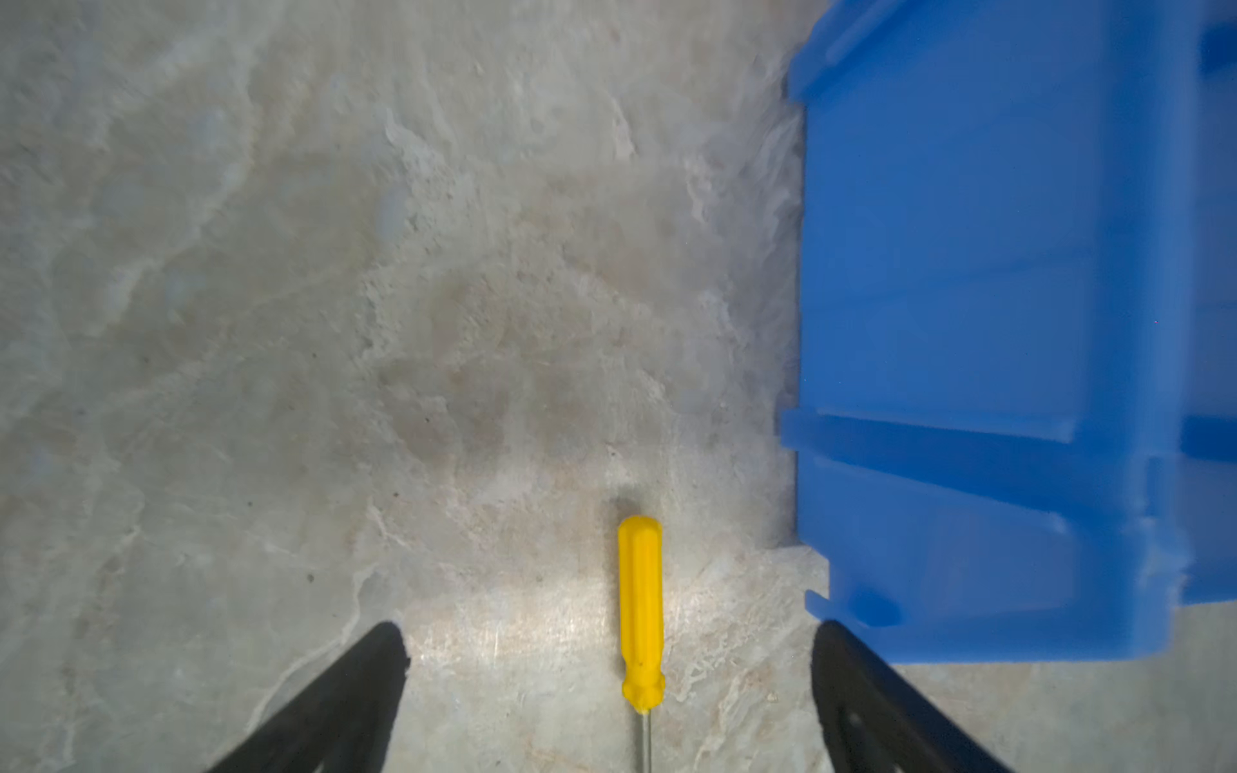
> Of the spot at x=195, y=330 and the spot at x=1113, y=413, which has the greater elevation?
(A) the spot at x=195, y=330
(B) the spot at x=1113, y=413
B
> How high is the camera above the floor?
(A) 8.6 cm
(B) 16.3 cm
B
